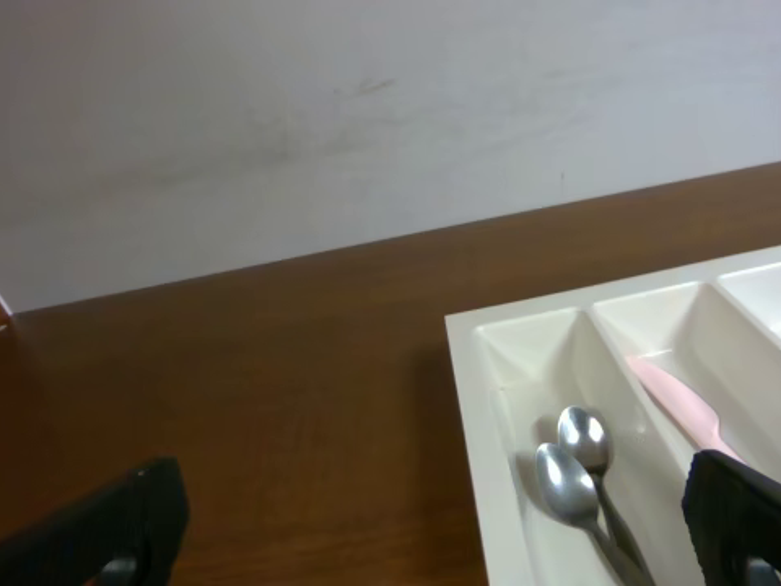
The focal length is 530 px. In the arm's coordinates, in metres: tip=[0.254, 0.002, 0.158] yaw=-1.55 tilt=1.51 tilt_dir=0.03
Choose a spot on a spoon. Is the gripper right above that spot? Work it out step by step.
Spoon: at (565, 481)
Going straight down, the gripper lands: below the picture
Offset right in the picture ≈ 0.036 m
Offset up in the picture ≈ 0.119 m
Picture right, in the arm's axes = (cos(yaw), sin(yaw)) = (cos(-1.55), sin(-1.55)) = (0.021, -1.000)
Picture up, in the arm's axes = (-sin(yaw), cos(yaw)) = (1.000, 0.021)
Move = offset right · picture right + offset up · picture up = 0.036 · (0.021, -1.000) + 0.119 · (1.000, 0.021) = (0.120, -0.034) m
Target = tip + move = (0.254, 0.002) + (0.120, -0.034) = (0.374, -0.032) m
Length of the move = √(0.120² + (-0.034)²) = 0.125 m
Lined up (within 0.02 m)? 0.125 ≥ 0.02, so no
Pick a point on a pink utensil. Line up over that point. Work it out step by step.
Pink utensil: at (689, 409)
Going straight down, the gripper lands: below the picture
Offset right in the picture ≈ 0.119 m
Offset up in the picture ≈ 0.170 m
Picture right, in the arm's axes = (cos(yaw), sin(yaw)) = (cos(-1.55), sin(-1.55)) = (0.021, -1.000)
Picture up, in the arm's axes = (-sin(yaw), cos(yaw)) = (1.000, 0.021)
Move = offset right · picture right + offset up · picture up = 0.119 · (0.021, -1.000) + 0.170 · (1.000, 0.021) = (0.172, -0.115) m
Target = tip + move = (0.254, 0.002) + (0.172, -0.115) = (0.426, -0.113) m
Length of the move = √(0.172² + (-0.115)²) = 0.207 m
Lined up already (within 0.02 m)? 0.207 ≥ 0.02, so no
